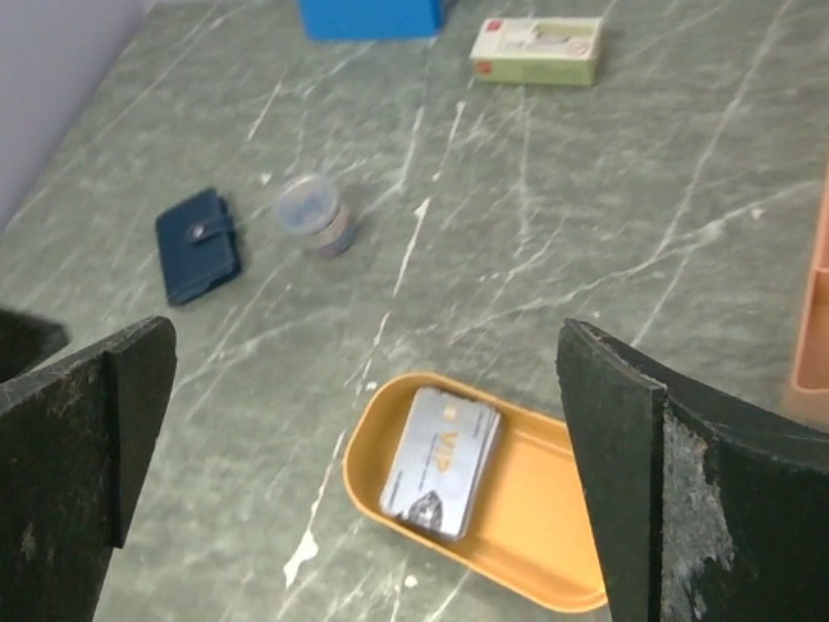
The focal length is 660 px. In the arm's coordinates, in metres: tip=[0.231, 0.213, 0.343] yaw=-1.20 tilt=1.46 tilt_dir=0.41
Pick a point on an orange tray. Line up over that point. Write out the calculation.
Orange tray: at (528, 546)
Where the gripper would land: (547, 562)
Offset right in the image ≈ -0.012 m
Offset up in the image ≈ 0.010 m
Image right, in the arm's axes = (cos(yaw), sin(yaw)) = (cos(-1.20), sin(-1.20)) = (0.362, -0.932)
Image up, in the arm's axes = (-sin(yaw), cos(yaw)) = (0.932, 0.362)
Move = offset right * image right + offset up * image up = -0.012 * (0.362, -0.932) + 0.010 * (0.932, 0.362) = (0.005, 0.015) m
Goal = tip + move = (0.231, 0.213) + (0.005, 0.015) = (0.236, 0.228) m
Distance to move = sqrt(0.005^2 + 0.015^2) = 0.016 m
Lined up before the move (within 0.02 m)? 0.016 < 0.02, so yes
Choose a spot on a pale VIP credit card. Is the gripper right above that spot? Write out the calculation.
Pale VIP credit card: at (451, 424)
Where the gripper would land: (547, 562)
Offset right in the image ≈ -0.051 m
Offset up in the image ≈ 0.084 m
Image right, in the arm's axes = (cos(yaw), sin(yaw)) = (cos(-1.20), sin(-1.20)) = (0.362, -0.932)
Image up, in the arm's axes = (-sin(yaw), cos(yaw)) = (0.932, 0.362)
Move = offset right * image right + offset up * image up = -0.051 * (0.362, -0.932) + 0.084 * (0.932, 0.362) = (0.060, 0.078) m
Goal = tip + move = (0.231, 0.213) + (0.060, 0.078) = (0.291, 0.291) m
Distance to move = sqrt(0.060^2 + 0.078^2) = 0.098 m
Lined up (within 0.02 m)? 0.098 >= 0.02, so no
